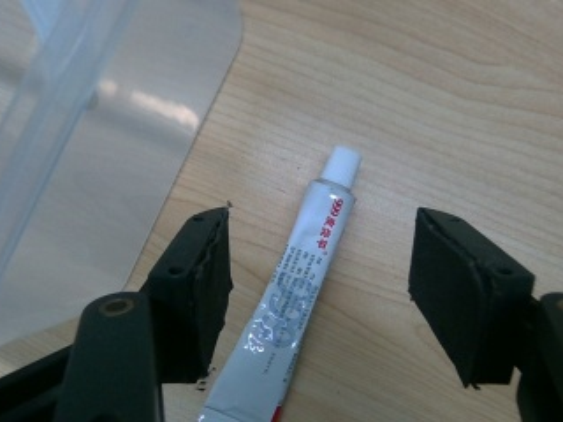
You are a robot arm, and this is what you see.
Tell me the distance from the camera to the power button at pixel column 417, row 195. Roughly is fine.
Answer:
I can't spot any power button.
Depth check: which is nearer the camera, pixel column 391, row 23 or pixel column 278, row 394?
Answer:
Closer: pixel column 278, row 394
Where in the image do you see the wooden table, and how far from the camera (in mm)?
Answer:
column 533, row 106, 177 millimetres
